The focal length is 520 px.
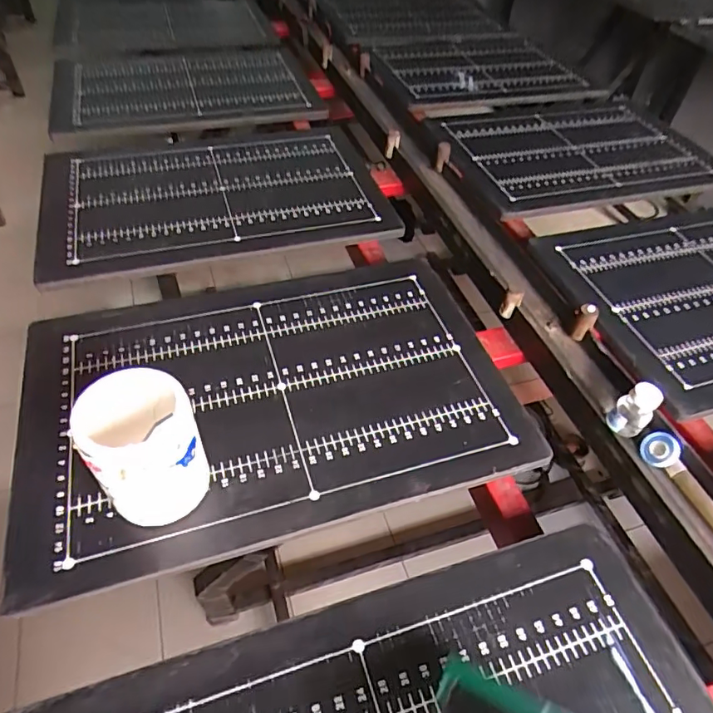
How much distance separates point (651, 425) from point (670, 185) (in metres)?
0.744

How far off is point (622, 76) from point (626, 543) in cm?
210.3

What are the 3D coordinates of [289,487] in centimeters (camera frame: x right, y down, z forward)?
(-7.5, 14.7, 58.6)

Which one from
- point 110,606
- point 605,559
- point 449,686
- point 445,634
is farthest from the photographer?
point 110,606

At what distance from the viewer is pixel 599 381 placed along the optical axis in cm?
73.0

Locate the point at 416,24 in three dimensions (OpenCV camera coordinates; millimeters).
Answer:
(217, -1197, 1884)

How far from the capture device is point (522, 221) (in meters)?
1.023

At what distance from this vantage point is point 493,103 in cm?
137.5

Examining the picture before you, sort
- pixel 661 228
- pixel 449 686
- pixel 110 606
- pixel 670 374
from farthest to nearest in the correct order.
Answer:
pixel 110 606, pixel 661 228, pixel 670 374, pixel 449 686

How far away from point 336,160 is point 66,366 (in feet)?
2.374

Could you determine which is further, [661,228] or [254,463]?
[661,228]

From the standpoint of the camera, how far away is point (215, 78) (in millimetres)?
1452

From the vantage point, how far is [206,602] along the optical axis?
1.124 metres

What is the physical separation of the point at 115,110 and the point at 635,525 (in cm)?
182.0

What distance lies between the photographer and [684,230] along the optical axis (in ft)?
3.192

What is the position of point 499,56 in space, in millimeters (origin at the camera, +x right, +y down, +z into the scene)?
(467, -979, 1703)

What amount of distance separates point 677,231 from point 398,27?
4.404 ft

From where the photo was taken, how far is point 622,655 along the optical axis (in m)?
0.491

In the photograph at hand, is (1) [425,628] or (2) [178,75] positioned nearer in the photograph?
(1) [425,628]

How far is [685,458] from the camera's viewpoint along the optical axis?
616 mm

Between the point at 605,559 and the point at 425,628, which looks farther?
the point at 605,559

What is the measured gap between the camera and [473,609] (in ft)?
1.669

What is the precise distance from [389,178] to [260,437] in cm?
69.7
